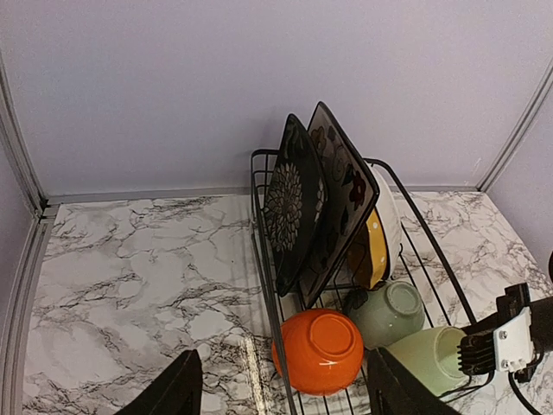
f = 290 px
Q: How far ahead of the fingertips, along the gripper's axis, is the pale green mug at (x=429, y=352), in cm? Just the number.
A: 10
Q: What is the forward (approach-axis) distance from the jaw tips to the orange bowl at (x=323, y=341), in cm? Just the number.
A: 15
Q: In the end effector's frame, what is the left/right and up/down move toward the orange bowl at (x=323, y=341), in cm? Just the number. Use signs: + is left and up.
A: (-4, -16)
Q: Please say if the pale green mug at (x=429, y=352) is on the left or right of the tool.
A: right
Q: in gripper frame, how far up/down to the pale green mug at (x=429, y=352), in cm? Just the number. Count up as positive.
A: -14
